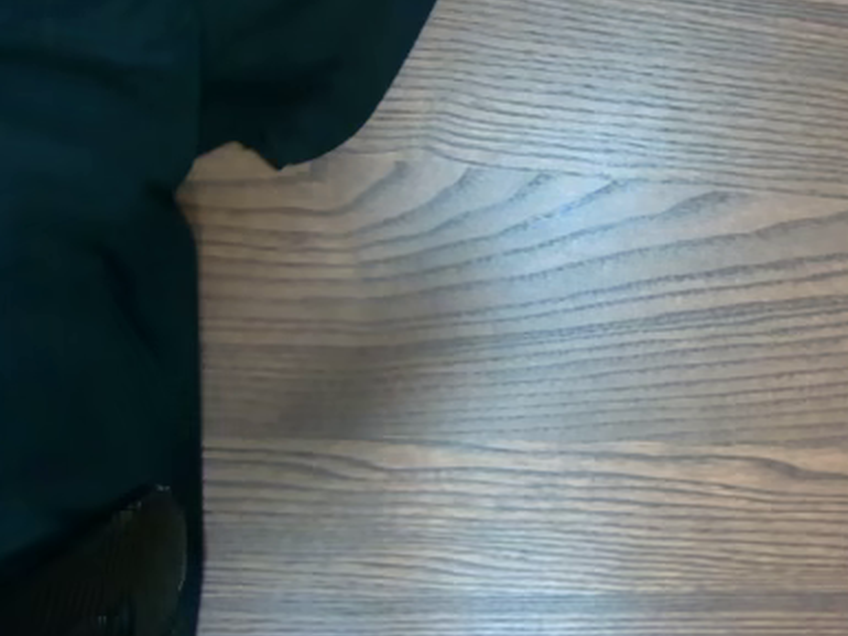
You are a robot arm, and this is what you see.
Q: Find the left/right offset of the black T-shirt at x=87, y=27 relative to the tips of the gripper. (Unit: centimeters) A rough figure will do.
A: left 16
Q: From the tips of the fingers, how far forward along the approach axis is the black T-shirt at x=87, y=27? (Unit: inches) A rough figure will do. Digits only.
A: 8
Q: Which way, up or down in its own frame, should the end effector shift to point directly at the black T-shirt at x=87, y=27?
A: up
